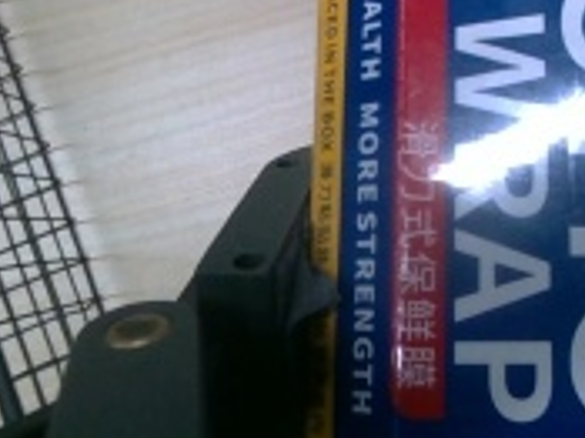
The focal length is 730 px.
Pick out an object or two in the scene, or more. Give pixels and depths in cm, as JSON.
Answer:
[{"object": "box", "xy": [539, 85], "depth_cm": 7.9}]

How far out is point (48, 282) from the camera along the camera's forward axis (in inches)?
9.74

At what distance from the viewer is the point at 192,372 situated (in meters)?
0.067

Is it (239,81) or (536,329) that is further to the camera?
(239,81)

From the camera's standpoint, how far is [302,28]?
247 mm

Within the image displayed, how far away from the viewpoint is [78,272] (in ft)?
0.834

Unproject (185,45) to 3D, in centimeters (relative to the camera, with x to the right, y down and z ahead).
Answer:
(-3.5, -5.8, 25.1)

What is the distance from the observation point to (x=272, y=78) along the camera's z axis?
0.248 m

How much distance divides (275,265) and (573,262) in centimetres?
3.2

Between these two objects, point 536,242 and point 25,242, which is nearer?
point 536,242

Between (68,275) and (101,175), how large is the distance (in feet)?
0.110

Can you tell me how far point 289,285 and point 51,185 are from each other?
0.632 ft

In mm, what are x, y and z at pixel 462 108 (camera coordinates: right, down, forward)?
(19, -12, 79)

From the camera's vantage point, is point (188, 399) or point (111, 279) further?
point (111, 279)

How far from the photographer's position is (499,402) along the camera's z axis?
7.4 cm

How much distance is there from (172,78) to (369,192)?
18.3 cm

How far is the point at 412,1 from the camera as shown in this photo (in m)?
0.081

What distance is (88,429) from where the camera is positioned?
0.062 metres
